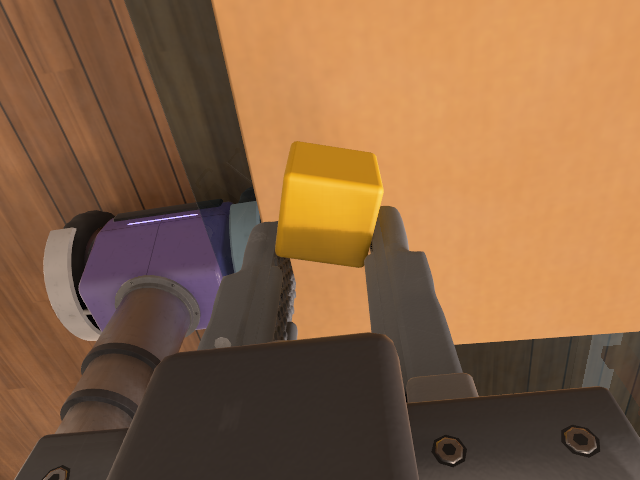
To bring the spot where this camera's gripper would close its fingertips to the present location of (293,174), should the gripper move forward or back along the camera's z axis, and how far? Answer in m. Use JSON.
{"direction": "back", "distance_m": 0.038}

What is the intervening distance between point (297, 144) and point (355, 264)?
0.042 meters

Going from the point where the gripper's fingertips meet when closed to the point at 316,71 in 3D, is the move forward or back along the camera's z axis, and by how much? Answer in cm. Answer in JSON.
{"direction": "forward", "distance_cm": 7.9}

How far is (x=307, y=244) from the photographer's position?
0.430 feet

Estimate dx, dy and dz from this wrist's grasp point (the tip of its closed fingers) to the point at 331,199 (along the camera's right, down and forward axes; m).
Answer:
(0.000, -0.014, -0.035)

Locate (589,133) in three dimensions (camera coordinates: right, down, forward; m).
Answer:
(0.152, -0.060, 0.251)

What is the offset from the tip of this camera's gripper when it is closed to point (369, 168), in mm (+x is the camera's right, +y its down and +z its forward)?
(11, -24, -27)

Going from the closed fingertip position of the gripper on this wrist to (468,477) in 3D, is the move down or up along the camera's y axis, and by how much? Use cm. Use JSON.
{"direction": "down", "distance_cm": 2.9}

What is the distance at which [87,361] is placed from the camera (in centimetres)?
84.7

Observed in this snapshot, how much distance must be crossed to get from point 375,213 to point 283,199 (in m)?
0.026

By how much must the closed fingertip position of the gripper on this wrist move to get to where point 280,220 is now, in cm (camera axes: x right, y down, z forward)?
(-1.5, -0.8, -3.1)

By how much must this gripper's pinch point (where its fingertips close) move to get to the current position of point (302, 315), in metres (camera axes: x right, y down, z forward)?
(-0.016, 0.053, 0.170)

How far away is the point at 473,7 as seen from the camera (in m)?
0.219

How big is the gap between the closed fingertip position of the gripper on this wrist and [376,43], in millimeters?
128

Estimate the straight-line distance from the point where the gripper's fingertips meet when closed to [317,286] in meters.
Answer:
0.158

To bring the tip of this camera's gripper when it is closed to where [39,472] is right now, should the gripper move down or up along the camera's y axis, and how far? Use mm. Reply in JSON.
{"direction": "down", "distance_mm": 35}

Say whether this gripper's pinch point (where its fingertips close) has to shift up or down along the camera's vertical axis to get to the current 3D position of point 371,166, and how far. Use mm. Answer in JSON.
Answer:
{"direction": "up", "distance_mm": 25}

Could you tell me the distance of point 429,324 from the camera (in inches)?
3.85

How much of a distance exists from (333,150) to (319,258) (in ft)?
0.113

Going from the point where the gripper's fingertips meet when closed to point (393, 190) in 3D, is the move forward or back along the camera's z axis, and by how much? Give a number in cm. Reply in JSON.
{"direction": "forward", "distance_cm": 11.4}
